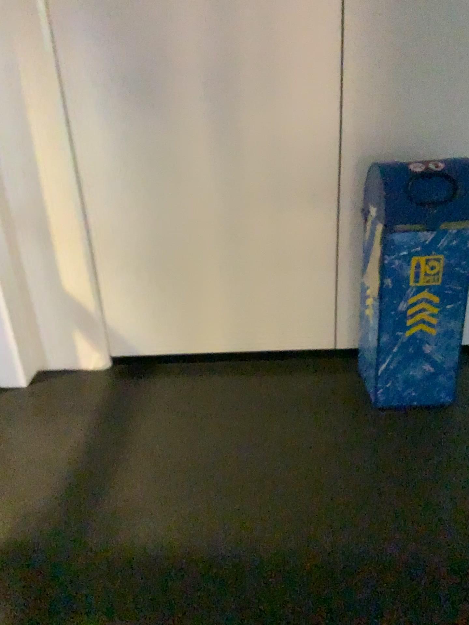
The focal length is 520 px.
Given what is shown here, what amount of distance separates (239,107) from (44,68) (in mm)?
877

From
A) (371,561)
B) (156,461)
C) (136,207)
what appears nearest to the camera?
(371,561)

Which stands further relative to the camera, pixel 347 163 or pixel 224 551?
pixel 347 163

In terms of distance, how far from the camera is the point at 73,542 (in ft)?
6.05

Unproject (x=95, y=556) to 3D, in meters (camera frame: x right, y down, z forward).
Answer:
(-0.47, 0.85, 1.78)

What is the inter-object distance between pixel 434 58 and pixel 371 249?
867 millimetres

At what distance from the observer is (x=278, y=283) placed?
2.70m

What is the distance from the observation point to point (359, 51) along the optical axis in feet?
7.36

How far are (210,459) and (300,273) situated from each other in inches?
40.8

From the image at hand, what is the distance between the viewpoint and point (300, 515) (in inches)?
74.9

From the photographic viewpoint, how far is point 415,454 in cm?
215

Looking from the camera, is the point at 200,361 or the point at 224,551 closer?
the point at 224,551

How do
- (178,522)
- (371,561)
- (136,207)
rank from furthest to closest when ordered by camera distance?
(136,207) → (178,522) → (371,561)

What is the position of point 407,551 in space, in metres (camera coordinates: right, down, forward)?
(0.58, 0.81, 1.73)

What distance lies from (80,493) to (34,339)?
1.06m

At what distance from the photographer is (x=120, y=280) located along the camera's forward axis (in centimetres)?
273

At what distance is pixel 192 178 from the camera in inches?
98.4

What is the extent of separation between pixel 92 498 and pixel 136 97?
5.64 ft

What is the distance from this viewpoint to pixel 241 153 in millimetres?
2441

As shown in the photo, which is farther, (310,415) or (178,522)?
(310,415)

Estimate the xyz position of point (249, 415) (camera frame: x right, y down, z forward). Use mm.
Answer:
(75, 521, 2496)

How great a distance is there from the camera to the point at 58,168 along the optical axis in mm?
2490

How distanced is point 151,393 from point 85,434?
42cm
